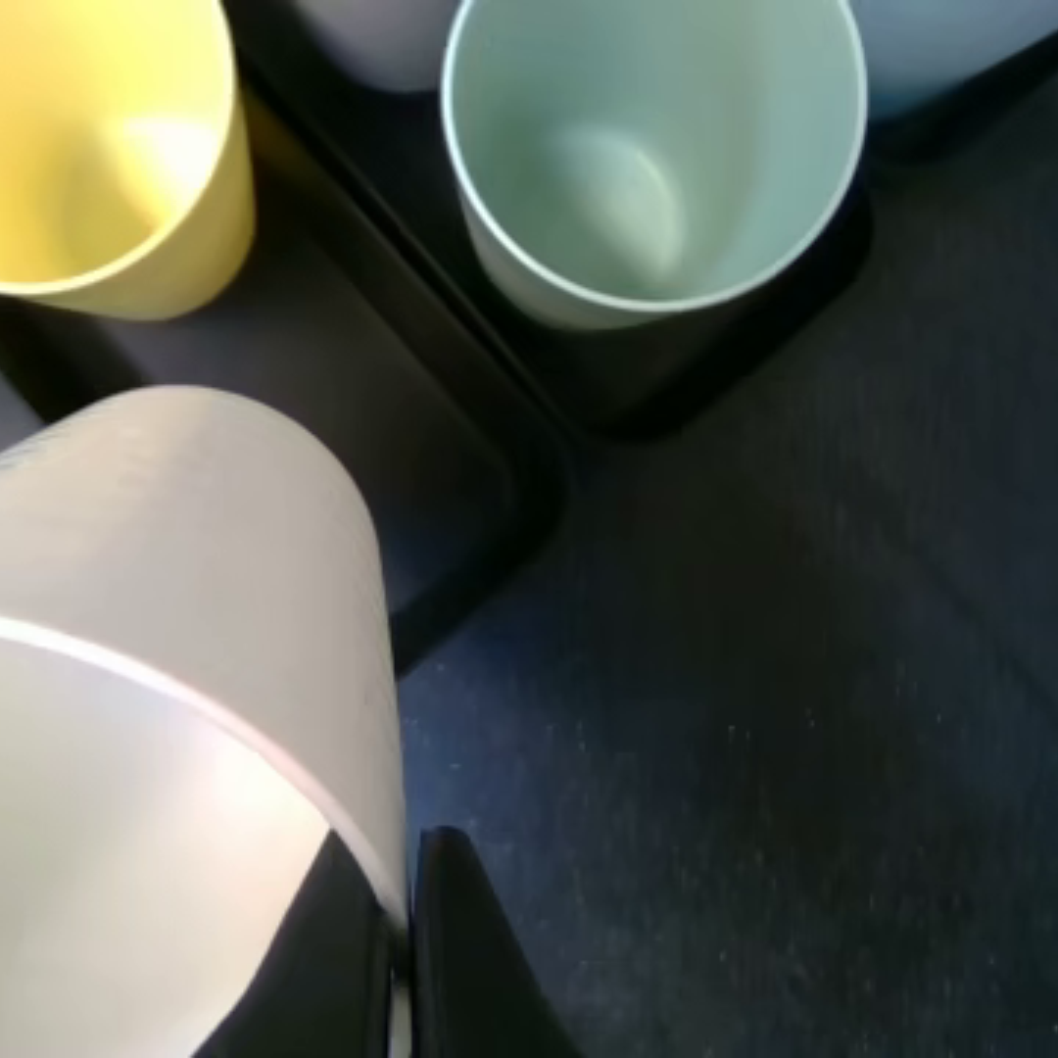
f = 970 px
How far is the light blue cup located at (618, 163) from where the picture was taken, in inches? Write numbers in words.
Ten inches.
